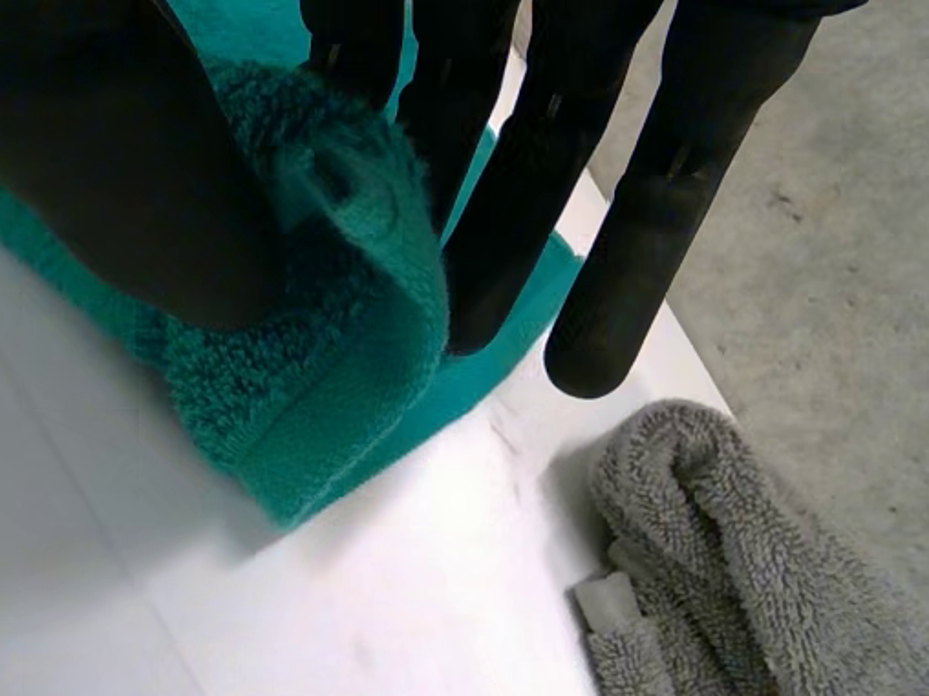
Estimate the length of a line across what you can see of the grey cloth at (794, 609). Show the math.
Physical size ≈ 10.1 cm
Edge pixels: (582, 609), (920, 609)
Size in pixels = 920 - 582 = 338 px
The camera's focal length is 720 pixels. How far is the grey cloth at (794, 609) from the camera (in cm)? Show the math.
Distance from the camera = focal length * physical size / size in pixels = 720 * 10.1 / 338 = 21.5 cm
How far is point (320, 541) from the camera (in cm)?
17.1
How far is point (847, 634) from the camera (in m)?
0.21
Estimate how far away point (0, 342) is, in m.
0.13
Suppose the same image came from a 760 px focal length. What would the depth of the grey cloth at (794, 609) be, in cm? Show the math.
Distance from the camera = focal length * physical size / size in pixels = 760 * 10.1 / 338 = 22.7 cm
